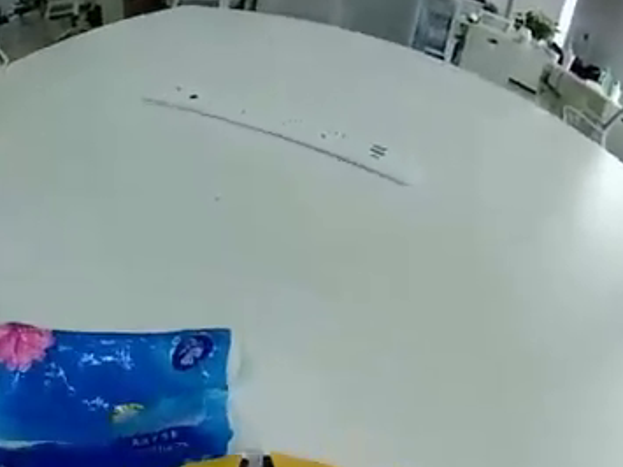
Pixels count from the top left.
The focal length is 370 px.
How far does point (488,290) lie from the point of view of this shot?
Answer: 23.0 centimeters
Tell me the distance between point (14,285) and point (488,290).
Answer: 30.3 centimeters
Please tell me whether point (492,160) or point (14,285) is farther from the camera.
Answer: point (492,160)
